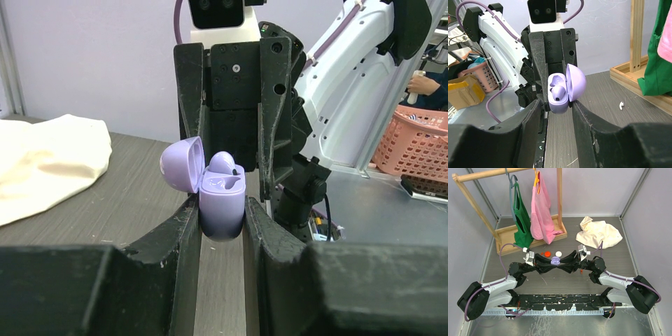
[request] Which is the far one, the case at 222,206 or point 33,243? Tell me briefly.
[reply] Point 33,243 is the farther one.
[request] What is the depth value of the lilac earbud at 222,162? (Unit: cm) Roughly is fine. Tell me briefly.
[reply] Around 14cm.
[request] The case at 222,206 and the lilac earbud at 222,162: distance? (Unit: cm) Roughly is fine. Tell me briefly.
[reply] My estimate is 3cm.
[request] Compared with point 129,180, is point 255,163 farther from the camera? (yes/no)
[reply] no
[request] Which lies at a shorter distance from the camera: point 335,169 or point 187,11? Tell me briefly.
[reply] Closer: point 187,11
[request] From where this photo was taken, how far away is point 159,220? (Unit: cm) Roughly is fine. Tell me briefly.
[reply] Roughly 49cm from the viewpoint.
